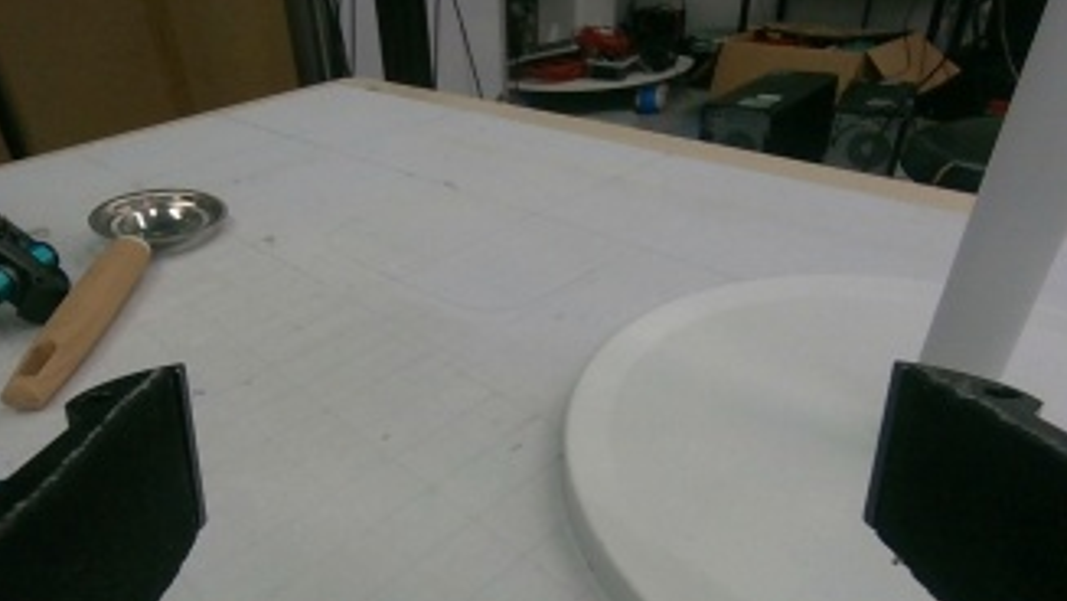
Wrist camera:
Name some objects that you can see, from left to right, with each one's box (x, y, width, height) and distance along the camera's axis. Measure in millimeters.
wooden handle ladle: [0, 189, 225, 223]; 408 mm
black computer case: [702, 72, 137, 91]; 1612 mm
cardboard box: [711, 26, 248, 72]; 2148 mm

